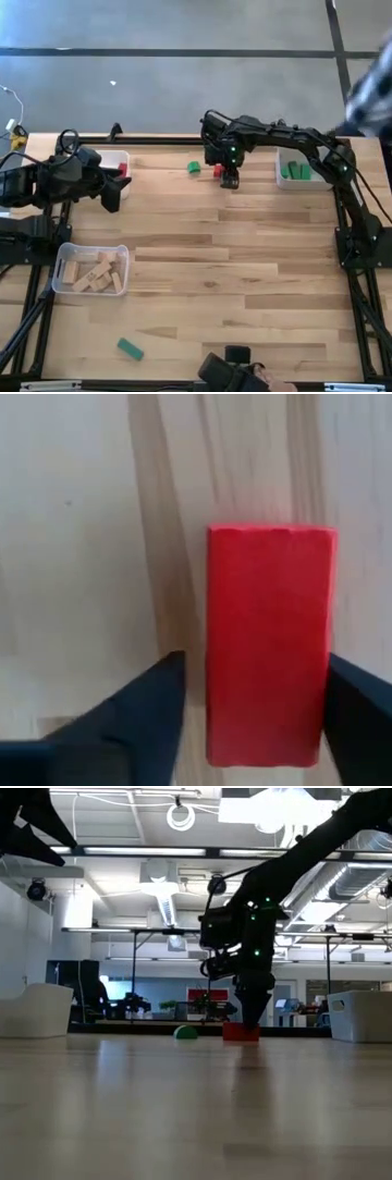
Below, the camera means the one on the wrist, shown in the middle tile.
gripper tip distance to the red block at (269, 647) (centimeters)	2
